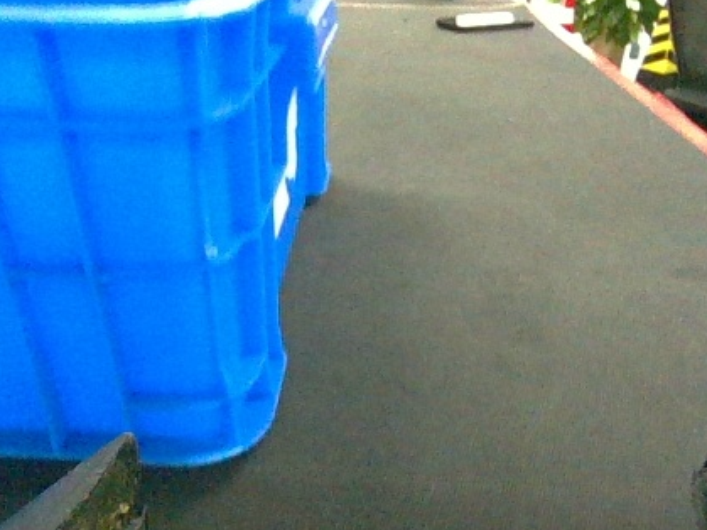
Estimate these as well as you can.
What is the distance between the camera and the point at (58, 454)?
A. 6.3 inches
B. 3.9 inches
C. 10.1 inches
C
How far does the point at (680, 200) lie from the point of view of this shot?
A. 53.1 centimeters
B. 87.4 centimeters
A
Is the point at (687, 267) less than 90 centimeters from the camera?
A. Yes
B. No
A
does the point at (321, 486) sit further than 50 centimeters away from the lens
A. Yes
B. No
B
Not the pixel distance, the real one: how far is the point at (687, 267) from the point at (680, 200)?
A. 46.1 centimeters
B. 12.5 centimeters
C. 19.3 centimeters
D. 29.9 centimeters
B
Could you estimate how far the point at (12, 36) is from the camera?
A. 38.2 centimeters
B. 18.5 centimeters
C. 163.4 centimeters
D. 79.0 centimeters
B
